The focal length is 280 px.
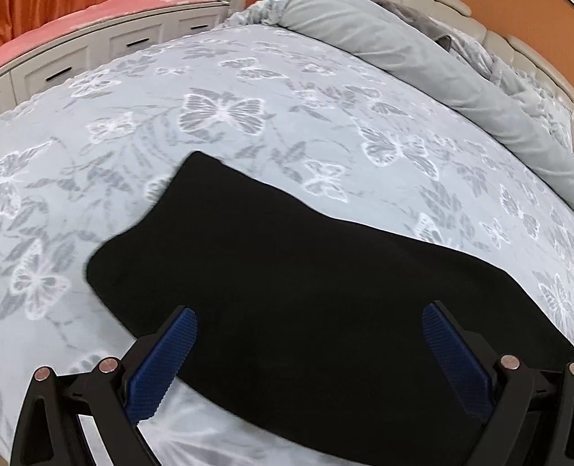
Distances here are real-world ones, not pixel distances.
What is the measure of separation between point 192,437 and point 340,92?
56.2 cm

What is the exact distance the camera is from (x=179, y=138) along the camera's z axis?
296 millimetres

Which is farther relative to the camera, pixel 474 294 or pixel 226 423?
pixel 474 294

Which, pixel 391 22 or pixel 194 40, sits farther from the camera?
pixel 391 22

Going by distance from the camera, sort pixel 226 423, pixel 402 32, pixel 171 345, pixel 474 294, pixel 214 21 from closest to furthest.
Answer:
pixel 171 345 < pixel 226 423 < pixel 474 294 < pixel 402 32 < pixel 214 21

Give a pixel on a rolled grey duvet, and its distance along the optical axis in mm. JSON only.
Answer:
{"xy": [445, 57], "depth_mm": 671}

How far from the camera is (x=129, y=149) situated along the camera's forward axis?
268mm

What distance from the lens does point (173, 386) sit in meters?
0.152

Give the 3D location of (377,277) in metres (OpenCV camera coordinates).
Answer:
(0.069, 0.035, 0.205)

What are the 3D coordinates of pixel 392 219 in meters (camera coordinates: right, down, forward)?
(0.117, -0.014, 0.293)

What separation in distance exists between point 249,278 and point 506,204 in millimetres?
490

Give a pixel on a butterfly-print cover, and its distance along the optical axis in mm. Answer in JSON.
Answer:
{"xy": [228, 111], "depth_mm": 353}

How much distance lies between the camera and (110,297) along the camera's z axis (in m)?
0.151

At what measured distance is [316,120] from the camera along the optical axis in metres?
0.390

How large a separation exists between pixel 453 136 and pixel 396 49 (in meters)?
0.393

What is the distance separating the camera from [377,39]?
0.687m

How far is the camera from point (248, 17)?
75.6cm

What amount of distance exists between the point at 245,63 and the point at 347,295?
0.503 meters

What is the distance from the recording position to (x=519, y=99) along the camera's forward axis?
2.548ft

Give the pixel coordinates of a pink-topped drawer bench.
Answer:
(60, 43)
